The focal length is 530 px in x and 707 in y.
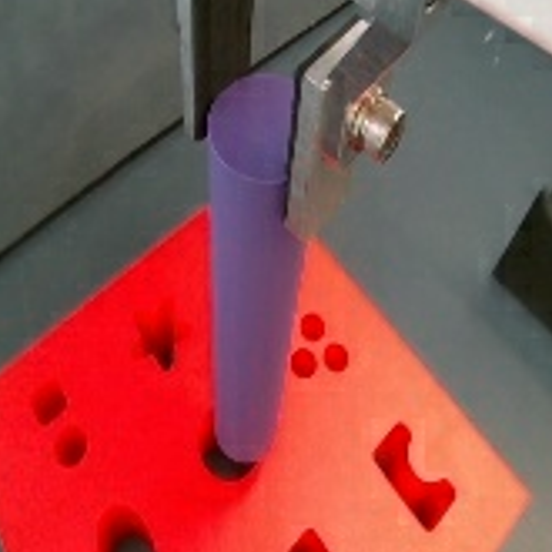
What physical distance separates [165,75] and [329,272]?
0.661 ft

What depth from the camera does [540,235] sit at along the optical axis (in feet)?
1.228

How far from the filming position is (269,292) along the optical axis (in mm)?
175

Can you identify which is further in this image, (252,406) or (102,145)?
(102,145)

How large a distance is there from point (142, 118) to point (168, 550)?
26.8 cm

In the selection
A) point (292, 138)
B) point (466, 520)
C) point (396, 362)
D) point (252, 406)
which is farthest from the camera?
point (396, 362)

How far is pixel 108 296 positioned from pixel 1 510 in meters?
0.108

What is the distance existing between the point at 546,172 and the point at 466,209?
0.283 feet

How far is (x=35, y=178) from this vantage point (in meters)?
0.382

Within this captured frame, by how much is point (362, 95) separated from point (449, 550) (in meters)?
0.219

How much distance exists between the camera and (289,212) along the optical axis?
143mm

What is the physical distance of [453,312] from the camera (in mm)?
401

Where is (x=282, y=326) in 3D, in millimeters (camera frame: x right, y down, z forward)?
(2, 14, 193)

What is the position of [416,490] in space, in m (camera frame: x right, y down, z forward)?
(0.077, 0.089, 0.301)

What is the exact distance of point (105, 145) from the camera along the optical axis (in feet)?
1.349

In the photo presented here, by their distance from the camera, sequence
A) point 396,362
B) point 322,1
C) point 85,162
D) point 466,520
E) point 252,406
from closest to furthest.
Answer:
point 252,406 → point 466,520 → point 396,362 → point 85,162 → point 322,1

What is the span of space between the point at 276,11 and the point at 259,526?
0.351 metres

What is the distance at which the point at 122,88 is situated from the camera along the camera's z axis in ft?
1.359

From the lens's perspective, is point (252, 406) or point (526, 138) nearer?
point (252, 406)

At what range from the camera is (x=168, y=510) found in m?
0.270

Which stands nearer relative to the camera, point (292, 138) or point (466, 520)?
point (292, 138)

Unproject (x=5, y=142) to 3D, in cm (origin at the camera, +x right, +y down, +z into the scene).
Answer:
(-19.9, -7.4, 36.6)

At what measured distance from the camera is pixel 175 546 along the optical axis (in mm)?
262
